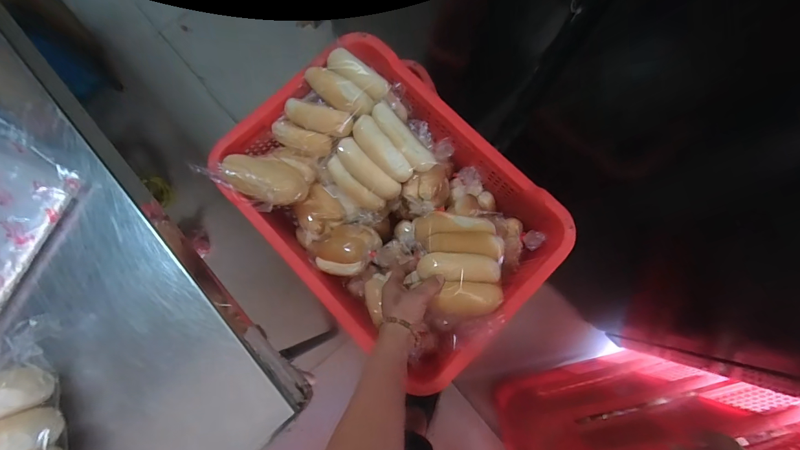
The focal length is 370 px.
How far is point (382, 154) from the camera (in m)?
0.579
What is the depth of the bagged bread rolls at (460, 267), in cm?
55.2
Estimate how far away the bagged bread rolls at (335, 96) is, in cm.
61.8
